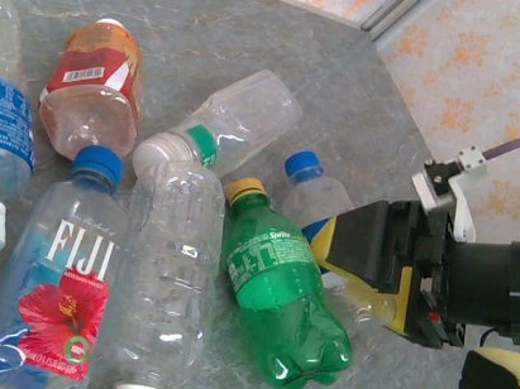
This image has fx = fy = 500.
Operator: Where should a robot be, right or left of the orange bottle located at (94, 85), to push it away from the side edge of the picture it's nearest?
Robot: left
Operator: Gust hitting the Fiji bottle located at (56, 293) on its centre-facing side: would it move right or left in the photo?
Robot: left
Operator: To drag the green Sprite bottle located at (284, 293) away from the orange bottle located at (94, 85), should I pull it rightward in the picture?
Robot: yes
Operator: Suppose the green Sprite bottle located at (284, 293) gets towed away from the Fiji bottle located at (56, 293). Which side of the green Sprite bottle located at (284, 293) is at the back, right or left?
Robot: left
